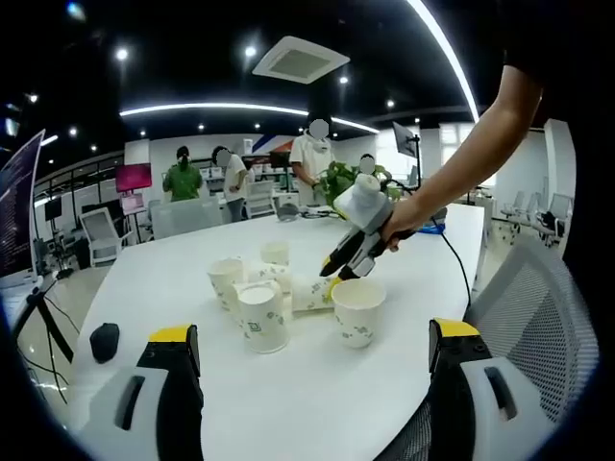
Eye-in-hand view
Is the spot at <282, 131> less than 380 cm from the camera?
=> No.
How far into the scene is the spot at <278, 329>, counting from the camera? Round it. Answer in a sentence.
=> In camera coordinates, the spot at <278, 329> has a depth of 25 cm.
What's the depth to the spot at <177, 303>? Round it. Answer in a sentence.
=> The spot at <177, 303> has a depth from the camera of 36 cm.
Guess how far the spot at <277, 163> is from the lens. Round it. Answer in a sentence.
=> From the viewpoint of this photo, the spot at <277, 163> is 429 cm away.
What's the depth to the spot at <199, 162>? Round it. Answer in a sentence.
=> The z-distance from the camera to the spot at <199, 162> is 452 cm.
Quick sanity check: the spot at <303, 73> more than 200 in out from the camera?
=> No.
